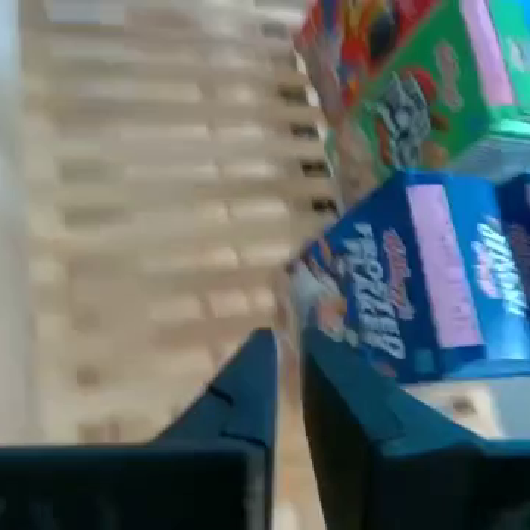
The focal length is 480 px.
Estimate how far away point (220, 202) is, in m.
0.47
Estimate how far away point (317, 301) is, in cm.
20.7
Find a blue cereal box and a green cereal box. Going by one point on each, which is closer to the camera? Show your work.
Blue cereal box: at (407, 287), depth ≈ 15.7 cm
Green cereal box: at (455, 112), depth ≈ 20.6 cm
Compare the depths: 15.7 < 20.6
Answer: blue cereal box
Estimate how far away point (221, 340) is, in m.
0.43
